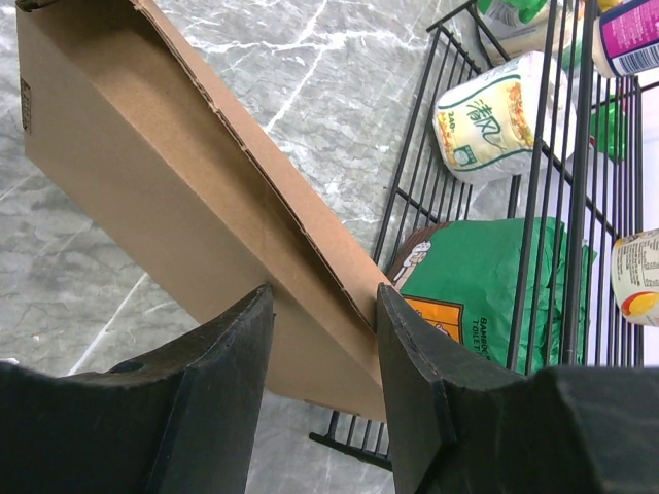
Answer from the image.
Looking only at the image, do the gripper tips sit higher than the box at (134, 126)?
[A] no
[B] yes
A
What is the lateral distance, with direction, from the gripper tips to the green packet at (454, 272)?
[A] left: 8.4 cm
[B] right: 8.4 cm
B
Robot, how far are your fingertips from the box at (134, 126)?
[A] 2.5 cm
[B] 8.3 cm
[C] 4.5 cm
B
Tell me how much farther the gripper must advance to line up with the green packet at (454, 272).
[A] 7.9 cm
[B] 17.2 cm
A
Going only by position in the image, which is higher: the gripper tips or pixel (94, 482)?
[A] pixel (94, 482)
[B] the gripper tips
B
